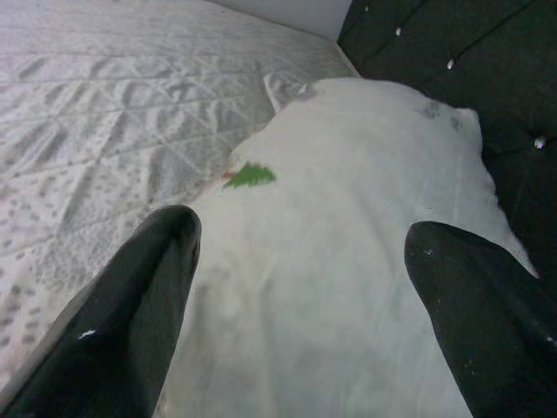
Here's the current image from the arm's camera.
larger camera distance point [12, 156] or point [346, 62] = point [346, 62]
point [429, 146] depth (cm) = 37
point [236, 23] depth (from camera) (cm) = 114
point [429, 146]–point [346, 62] distance (cm) = 95
point [359, 152] z-depth (cm) = 33
viewer distance to point [61, 50] (cm) = 64
point [98, 253] depth (cm) = 35
